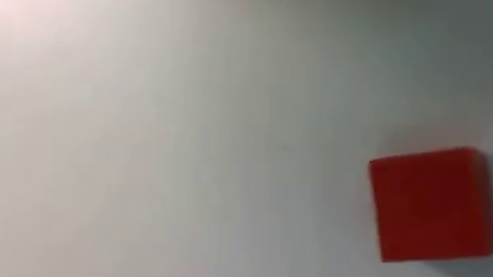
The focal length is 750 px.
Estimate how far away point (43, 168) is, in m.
0.493
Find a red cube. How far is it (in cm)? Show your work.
Location: (435, 197)
Opposite edges: (428, 152), (443, 259)
Size in pixels = sqrt((443 - 428)^2 + (259 - 152)^2) = 108 px
True size: about 4.9 cm
Depth = focal length * true size / size in pixels = 750 * 4.9 / 108 = 34.0 cm
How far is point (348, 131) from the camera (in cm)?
41.4
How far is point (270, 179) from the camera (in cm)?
42.9
